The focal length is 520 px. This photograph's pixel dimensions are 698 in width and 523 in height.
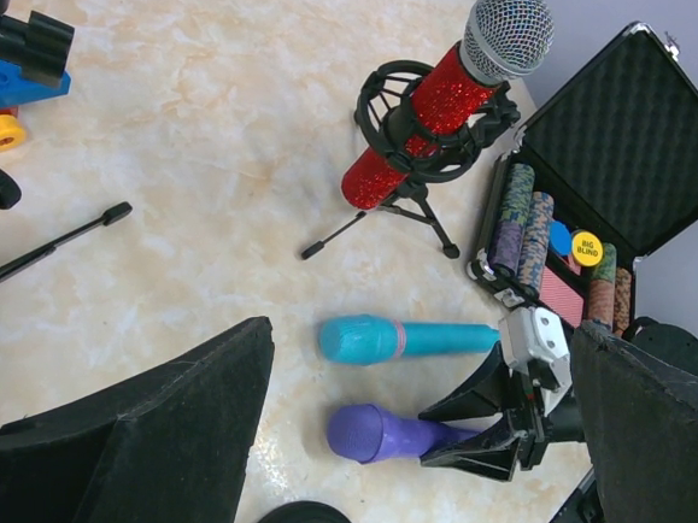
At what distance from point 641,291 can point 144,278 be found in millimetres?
792

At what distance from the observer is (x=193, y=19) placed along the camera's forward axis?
20.33 inches

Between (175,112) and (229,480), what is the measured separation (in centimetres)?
41.2

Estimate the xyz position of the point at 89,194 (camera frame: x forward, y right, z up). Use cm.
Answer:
(41.3, -19.0, 5.0)

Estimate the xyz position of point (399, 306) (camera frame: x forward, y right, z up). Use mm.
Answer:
(535, 53, -47)

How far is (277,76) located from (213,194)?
16.3 cm

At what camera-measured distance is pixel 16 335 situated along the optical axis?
360 mm

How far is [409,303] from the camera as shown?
1.783ft

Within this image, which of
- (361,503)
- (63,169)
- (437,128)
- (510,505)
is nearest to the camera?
(437,128)

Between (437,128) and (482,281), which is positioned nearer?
(437,128)

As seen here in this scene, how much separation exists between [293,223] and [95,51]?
0.211 metres

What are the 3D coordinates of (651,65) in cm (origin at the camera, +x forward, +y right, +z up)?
(60.7, 37.7, 24.6)

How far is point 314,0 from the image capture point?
61.8 centimetres

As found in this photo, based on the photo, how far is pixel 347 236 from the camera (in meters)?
0.529

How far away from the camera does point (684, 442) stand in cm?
7.7

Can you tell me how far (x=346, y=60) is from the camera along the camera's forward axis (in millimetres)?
613

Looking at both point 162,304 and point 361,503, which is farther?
point 361,503

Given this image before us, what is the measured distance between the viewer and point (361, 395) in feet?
1.562

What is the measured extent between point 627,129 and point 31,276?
677 millimetres

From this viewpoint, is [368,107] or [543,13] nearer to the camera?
[543,13]

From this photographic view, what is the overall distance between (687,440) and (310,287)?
0.419 m

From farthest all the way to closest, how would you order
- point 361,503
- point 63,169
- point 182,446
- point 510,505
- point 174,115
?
point 510,505, point 174,115, point 361,503, point 63,169, point 182,446

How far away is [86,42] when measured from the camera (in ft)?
1.482
